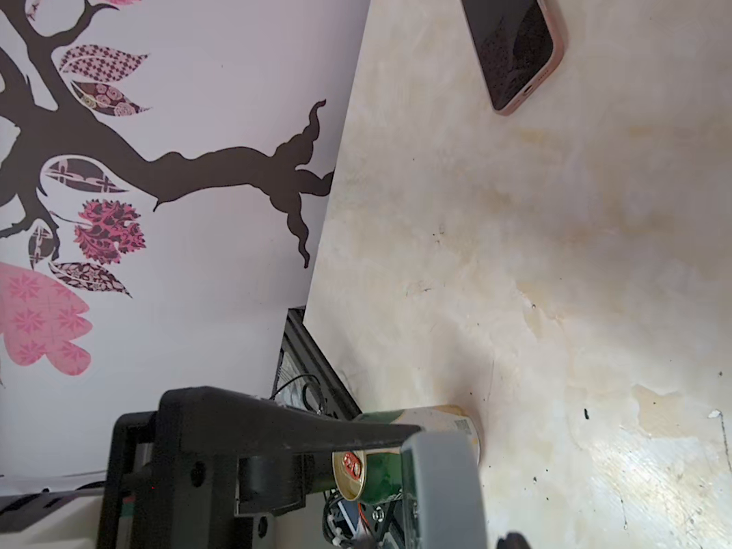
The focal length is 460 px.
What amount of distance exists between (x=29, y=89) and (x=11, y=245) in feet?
0.59

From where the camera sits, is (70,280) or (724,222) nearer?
(724,222)

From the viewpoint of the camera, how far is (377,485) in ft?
1.11

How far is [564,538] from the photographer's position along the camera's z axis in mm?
302

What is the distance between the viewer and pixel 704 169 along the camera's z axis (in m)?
0.24

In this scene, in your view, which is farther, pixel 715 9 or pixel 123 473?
pixel 715 9

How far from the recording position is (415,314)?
49.1 centimetres

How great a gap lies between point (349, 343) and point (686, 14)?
19.03 inches

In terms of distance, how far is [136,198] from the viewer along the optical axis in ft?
2.29

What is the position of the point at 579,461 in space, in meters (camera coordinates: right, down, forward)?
(0.151, 0.123, 0.298)

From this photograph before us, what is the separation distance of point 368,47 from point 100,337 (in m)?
0.55

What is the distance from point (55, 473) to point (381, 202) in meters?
0.65

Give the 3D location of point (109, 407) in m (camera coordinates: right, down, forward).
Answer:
(-0.390, 0.196, 0.781)

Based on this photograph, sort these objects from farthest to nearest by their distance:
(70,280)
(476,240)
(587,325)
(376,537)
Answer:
1. (70,280)
2. (376,537)
3. (476,240)
4. (587,325)

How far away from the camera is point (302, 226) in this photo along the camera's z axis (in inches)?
31.83

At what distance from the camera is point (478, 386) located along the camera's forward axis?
39.5cm

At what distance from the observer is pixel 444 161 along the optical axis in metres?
0.47

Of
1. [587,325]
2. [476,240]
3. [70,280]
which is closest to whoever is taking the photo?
[587,325]

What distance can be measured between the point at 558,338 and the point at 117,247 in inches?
24.52

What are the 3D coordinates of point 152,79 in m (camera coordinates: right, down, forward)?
(-0.265, -0.231, 0.659)

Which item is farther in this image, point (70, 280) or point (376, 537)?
point (70, 280)

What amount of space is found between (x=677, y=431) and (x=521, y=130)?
0.24 metres

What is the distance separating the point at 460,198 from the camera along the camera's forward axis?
0.44 m
